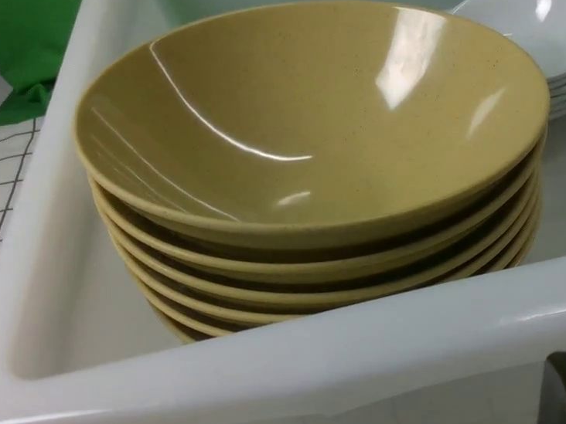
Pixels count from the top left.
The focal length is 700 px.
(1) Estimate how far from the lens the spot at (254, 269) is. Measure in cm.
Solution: 26.7 cm.
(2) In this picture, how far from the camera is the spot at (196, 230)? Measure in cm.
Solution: 27.2 cm.
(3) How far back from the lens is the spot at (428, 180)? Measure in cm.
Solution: 36.7 cm.
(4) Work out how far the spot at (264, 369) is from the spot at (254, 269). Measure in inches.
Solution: 1.7 in.
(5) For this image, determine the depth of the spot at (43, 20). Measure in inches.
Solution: 27.8 in.
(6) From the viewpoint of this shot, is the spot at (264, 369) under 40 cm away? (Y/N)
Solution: Y.
